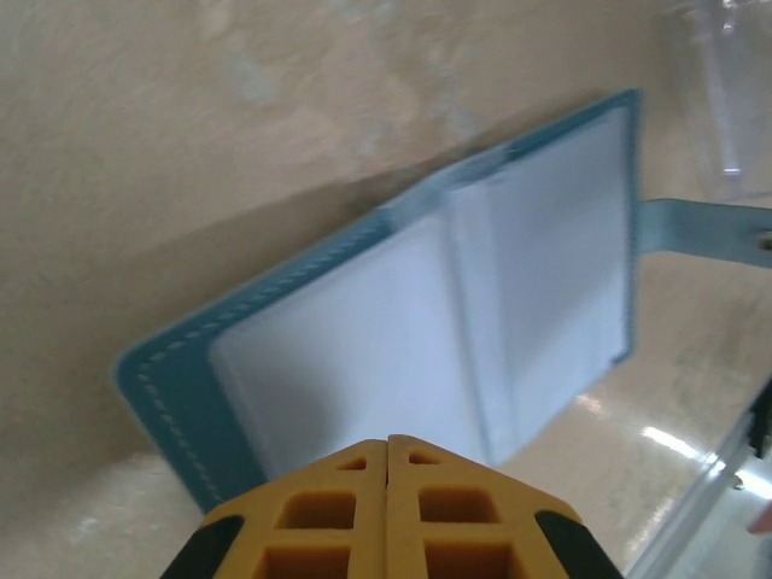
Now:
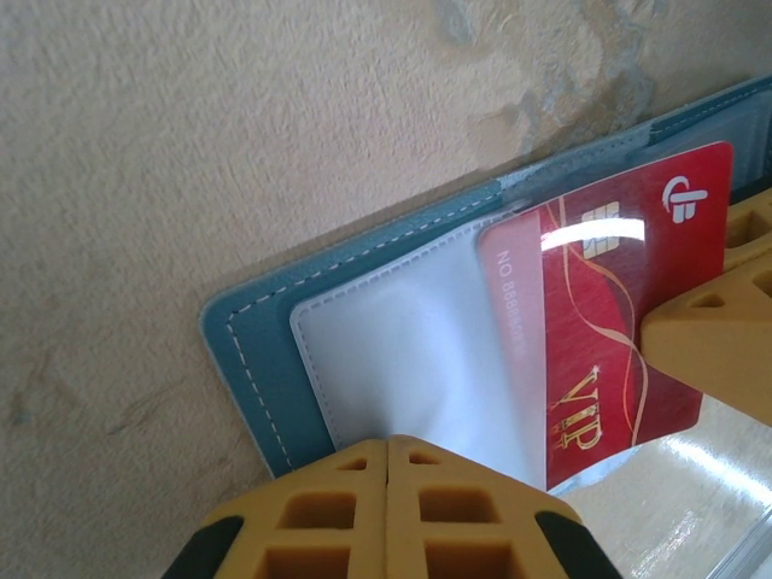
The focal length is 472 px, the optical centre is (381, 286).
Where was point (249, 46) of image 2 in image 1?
[34, 128]
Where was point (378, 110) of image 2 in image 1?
[183, 171]
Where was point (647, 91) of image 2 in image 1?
[473, 126]
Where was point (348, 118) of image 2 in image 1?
[152, 181]
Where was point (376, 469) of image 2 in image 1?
on the gripper
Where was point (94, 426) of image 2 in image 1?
out of view
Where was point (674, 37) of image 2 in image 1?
[493, 78]
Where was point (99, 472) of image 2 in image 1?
out of view
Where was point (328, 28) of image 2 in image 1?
[117, 105]
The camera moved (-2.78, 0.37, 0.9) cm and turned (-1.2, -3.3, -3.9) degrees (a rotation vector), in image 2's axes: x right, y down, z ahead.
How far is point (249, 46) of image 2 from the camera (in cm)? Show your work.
Same point in image 1: (34, 128)
Lens distortion: small
With the camera's turn undone = (34, 128) rotated by (1.2, 3.3, 3.9) degrees = (83, 102)
Parallax in x = 83 - 249 = -166 px
Pixels from centre = 83 - 381 = -298 px
Depth = (focal length * move right - pixels from centre * move ahead) / parallax = (472 * (-2.78) - (-298) * 0.9) / (-166) = (-1312.16 - (-268.2)) / (-166) = -1043.96 / (-166) = 6.3 cm
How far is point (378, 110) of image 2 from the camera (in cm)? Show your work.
Same point in image 1: (183, 171)
Lens distortion: small
With the camera's turn undone = (183, 171) rotated by (1.2, 3.3, 3.9) degrees = (222, 151)
Parallax in x = 222 - 378 = -156 px
Pixels from centre = 222 - 381 = -159 px
Depth = (focal length * move right - pixels from centre * move ahead) / parallax = (472 * (-2.78) - (-159) * 0.9) / (-156) = (-1312.16 - (-143.1)) / (-156) = -1169.06 / (-156) = 7.5 cm
